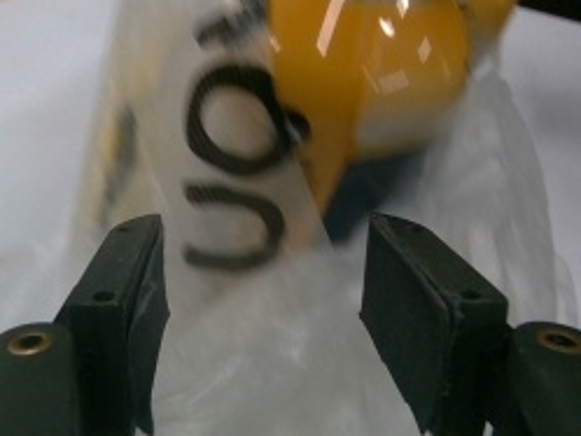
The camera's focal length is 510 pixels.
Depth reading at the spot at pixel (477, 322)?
About 2.8 inches.
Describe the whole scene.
Two dark gripper fingers reach in from the lower left and lower right, with a clear, crinkled plastic bag between and beyond them. A shiny yellow-orange object and a translucent strip with bold black lettering are near the top. The background is pale, and parts of the picture are blurry.
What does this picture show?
It shows a dark two-fingered gripper in front of clear plastic, a strip with black lettering and a glossy yellow-orange object.
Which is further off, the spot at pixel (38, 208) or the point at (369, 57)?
Probably the spot at pixel (38, 208).
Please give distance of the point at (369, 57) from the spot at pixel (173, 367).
approx 5.2 inches
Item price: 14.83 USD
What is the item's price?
The item's price is 14.83 USD.
